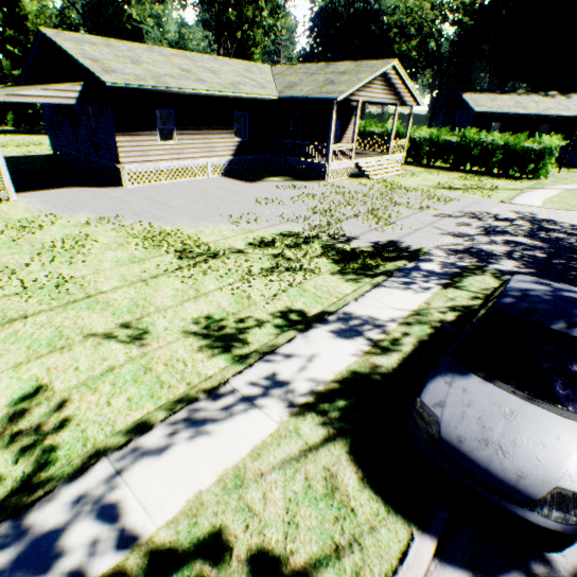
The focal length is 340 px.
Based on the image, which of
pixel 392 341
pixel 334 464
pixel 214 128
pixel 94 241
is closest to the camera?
pixel 334 464

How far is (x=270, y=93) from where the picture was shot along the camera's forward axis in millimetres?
20138

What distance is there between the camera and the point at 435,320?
706 cm

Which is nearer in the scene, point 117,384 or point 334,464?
point 334,464

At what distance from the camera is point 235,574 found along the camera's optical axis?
10.1ft

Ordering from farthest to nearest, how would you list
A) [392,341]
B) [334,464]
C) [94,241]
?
[94,241] → [392,341] → [334,464]

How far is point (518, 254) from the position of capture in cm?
1096

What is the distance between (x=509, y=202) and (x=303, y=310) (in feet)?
52.1

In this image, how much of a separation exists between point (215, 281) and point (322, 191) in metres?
11.7

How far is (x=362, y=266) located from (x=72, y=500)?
7916 mm

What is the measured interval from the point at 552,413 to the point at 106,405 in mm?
5564

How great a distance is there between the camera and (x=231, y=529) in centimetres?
340

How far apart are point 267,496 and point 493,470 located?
231 cm

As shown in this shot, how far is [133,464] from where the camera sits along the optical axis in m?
3.97

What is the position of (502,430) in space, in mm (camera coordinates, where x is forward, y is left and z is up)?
(3550, -2223, -1476)

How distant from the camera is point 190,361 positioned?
5.75 m

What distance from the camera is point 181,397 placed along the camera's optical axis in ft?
16.1

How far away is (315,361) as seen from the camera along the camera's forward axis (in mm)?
5761

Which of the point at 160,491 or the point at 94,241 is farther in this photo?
the point at 94,241

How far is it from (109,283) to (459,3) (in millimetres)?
57079

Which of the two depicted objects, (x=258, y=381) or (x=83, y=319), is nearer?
(x=258, y=381)

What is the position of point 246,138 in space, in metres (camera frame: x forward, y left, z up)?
(21.24, 2.64, 9.39)

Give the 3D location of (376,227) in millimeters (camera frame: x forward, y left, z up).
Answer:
(12970, -3328, 2322)
